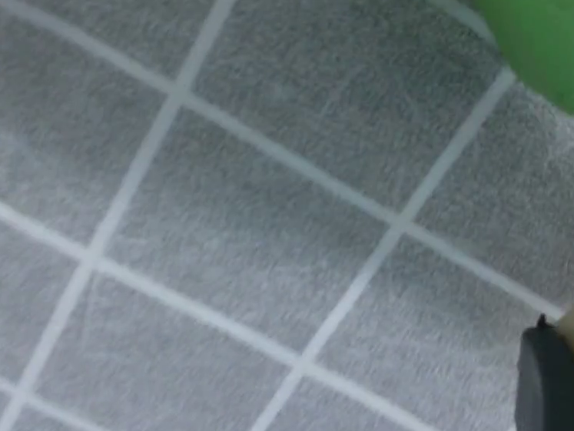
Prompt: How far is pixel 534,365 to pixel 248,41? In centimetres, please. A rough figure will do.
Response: About 7 centimetres apart.

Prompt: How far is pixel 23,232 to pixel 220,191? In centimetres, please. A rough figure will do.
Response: About 4 centimetres apart.

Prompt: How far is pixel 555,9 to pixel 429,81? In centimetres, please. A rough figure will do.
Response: About 4 centimetres apart.

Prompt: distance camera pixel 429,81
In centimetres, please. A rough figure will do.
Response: I'd say 13 centimetres.

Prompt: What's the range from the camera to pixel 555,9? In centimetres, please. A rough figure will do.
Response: Around 9 centimetres.

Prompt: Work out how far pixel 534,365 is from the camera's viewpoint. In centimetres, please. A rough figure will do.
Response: Approximately 10 centimetres.

